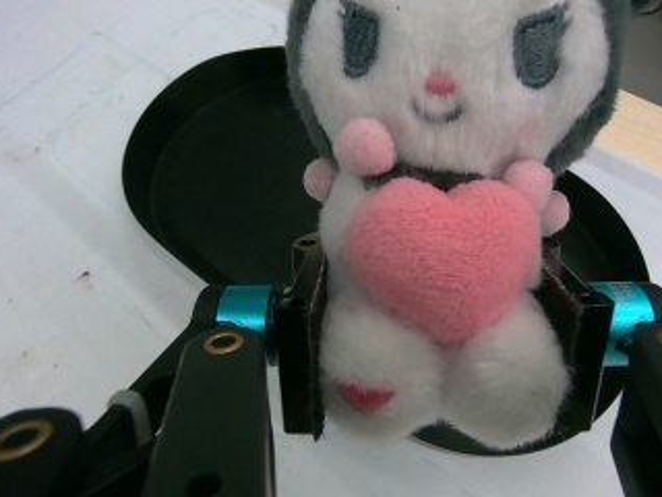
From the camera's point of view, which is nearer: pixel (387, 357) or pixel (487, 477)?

Pixel (387, 357)

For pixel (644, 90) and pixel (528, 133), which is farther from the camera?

Pixel (644, 90)

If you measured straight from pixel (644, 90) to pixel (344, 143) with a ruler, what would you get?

51.8 in

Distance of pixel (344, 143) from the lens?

2.9 in

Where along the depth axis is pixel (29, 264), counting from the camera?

11.1 in

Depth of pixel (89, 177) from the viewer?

12.0 in

